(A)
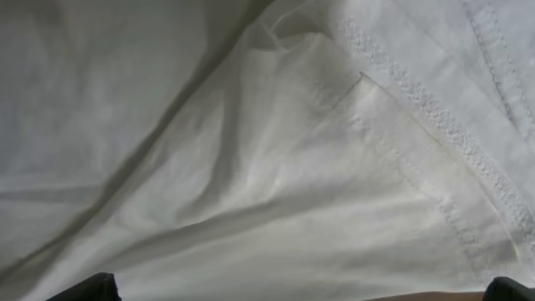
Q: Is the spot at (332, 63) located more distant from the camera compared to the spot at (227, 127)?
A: No.
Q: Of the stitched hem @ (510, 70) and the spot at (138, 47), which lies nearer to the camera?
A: The stitched hem @ (510, 70).
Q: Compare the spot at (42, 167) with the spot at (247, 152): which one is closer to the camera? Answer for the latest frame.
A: The spot at (247, 152).
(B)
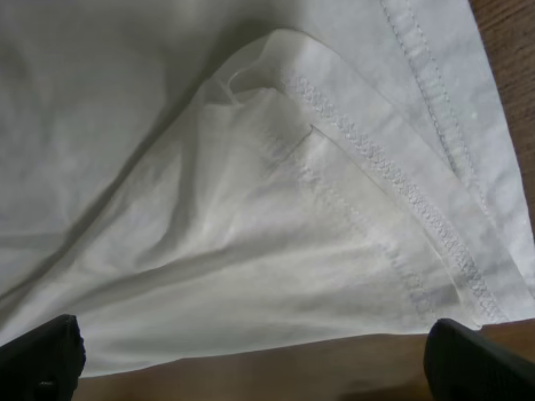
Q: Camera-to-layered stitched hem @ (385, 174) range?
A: 0.15m.
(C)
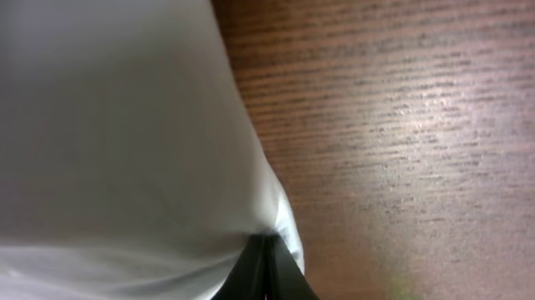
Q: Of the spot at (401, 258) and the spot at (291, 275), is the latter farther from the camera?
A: No.
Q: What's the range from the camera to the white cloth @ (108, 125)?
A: 0.07m.
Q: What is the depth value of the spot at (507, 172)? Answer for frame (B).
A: 0.13m.
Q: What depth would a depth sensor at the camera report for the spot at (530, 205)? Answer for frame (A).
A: 0.15m.
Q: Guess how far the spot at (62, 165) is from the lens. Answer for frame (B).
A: 0.19m.
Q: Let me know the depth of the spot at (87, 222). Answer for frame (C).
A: 0.09m.
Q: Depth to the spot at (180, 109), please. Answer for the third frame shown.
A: 0.07m.
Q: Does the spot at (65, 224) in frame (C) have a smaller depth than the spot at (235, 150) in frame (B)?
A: Yes.
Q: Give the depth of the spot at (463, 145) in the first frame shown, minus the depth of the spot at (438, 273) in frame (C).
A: 0.03m.
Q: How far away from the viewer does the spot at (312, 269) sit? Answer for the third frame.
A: 0.11m.
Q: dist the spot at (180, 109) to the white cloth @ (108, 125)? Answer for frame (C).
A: 0.02m.
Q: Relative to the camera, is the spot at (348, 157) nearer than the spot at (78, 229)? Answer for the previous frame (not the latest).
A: Yes.
